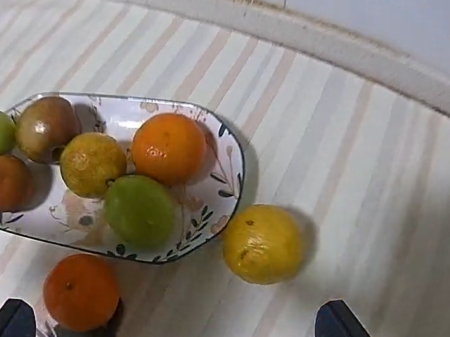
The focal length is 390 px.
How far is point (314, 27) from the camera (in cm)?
37.6
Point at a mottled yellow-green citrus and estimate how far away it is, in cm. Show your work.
Pixel: (92, 165)
Endpoints: (68, 188), (114, 139)
Apparent span = √((114 - 68)² + (188 - 139)²) = 67 px
Physical span ≈ 5.8 cm
Depth = focal length · physical span / apparent span = 390 · 5.8 / 67 = 33.8 cm
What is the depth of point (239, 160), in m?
0.34
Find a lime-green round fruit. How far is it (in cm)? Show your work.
Pixel: (140, 212)
Endpoints: (104, 206), (175, 216)
Apparent span = √((175 - 104)² + (216 - 206)²) = 72 px
Physical span ≈ 5.7 cm
Depth = focal length · physical span / apparent span = 390 · 5.7 / 72 = 30.9 cm
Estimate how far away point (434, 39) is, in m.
0.30
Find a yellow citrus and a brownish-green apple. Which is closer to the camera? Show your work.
Yellow citrus: at (263, 244), depth ≈ 27.6 cm
Brownish-green apple: at (48, 130), depth ≈ 34.0 cm
Comparison: 27.6 < 34.0
Answer: yellow citrus
